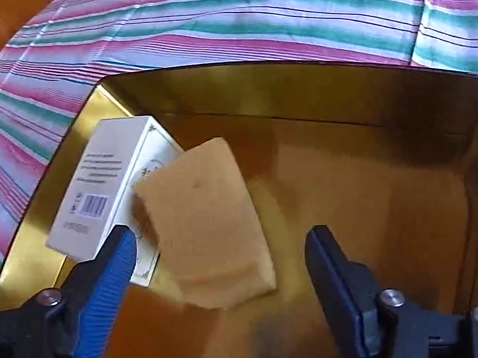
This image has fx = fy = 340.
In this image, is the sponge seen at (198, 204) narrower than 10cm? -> Yes
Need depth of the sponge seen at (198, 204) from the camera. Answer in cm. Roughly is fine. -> I'd estimate 16cm.
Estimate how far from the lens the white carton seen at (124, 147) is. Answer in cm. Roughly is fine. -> 20cm, roughly.
